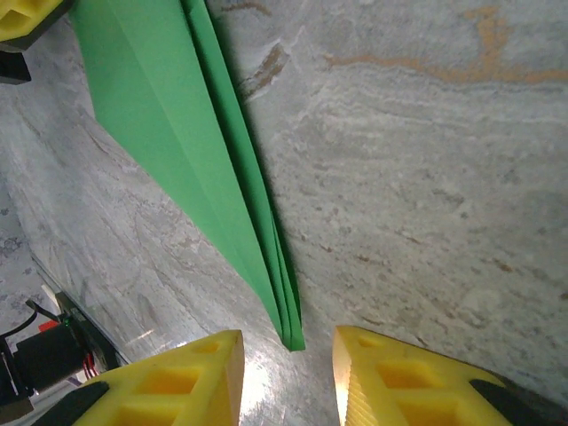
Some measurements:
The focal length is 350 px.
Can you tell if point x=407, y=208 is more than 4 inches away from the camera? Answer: no
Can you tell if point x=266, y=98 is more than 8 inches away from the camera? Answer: no
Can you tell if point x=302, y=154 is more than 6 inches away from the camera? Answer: no
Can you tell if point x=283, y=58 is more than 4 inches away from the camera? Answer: no
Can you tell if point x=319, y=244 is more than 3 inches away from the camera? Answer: yes
